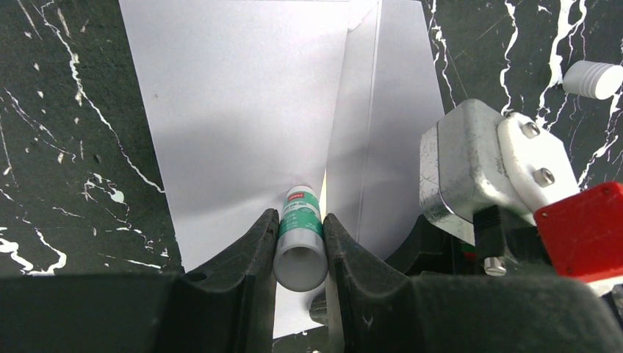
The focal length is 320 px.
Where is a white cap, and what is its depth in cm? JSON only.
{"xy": [593, 79], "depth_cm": 18.5}
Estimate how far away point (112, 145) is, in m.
0.143
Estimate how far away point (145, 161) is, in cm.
15.0
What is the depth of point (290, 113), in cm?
15.8
